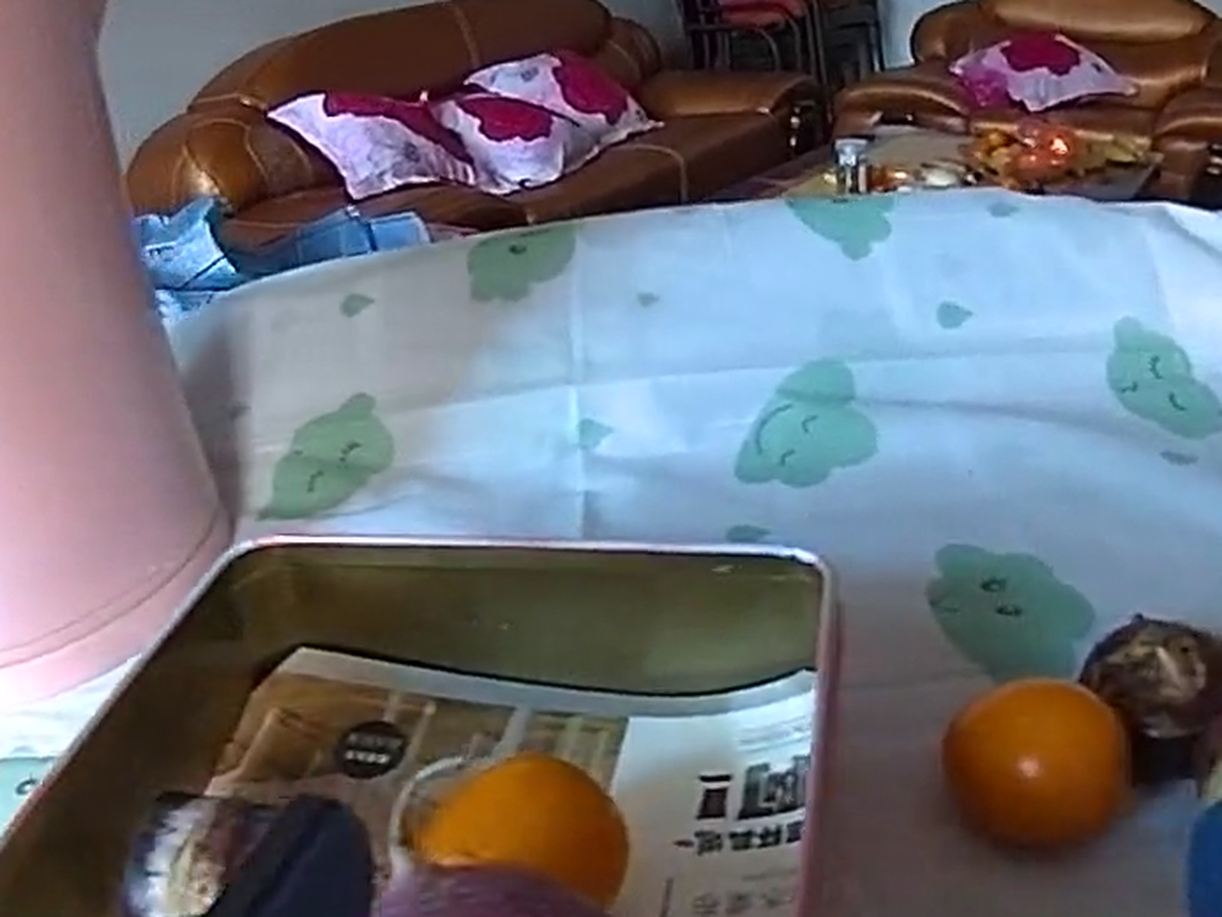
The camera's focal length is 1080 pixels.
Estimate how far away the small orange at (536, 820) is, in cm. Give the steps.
Real size ≈ 3.6 cm
Endpoints: (442, 798), (629, 842)
Size in pixels = √((629 − 442)² + (842 − 798)²) = 192 px
Distance from the camera = focal length × real size ÷ size in pixels = 1080 × 3.6 ÷ 192 = 20.2 cm
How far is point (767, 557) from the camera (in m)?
0.234
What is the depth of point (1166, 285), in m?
0.426
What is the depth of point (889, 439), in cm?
37.7
